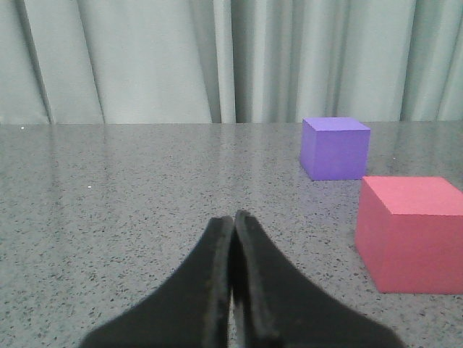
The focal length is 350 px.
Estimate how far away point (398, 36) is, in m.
0.612
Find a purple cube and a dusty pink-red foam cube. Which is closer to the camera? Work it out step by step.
Purple cube: at (335, 141), depth: about 39.1 cm
Dusty pink-red foam cube: at (409, 232), depth: about 21.9 cm
Depths: 21.9 < 39.1
Closer: dusty pink-red foam cube
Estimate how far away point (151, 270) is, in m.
0.257
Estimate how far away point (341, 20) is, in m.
0.636
